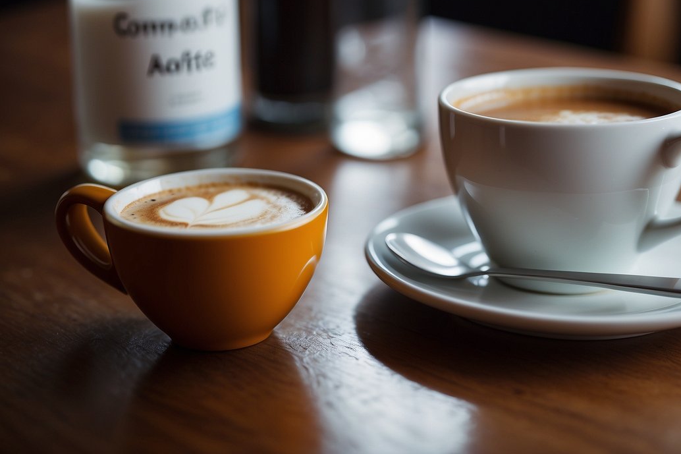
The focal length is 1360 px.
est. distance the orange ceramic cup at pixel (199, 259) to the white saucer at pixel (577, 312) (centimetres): 14
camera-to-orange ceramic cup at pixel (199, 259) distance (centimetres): 46
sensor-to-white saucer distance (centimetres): 49
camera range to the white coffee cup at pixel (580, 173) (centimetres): 49
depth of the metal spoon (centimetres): 48
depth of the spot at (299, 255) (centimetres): 47
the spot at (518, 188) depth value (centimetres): 50
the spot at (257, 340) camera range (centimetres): 49
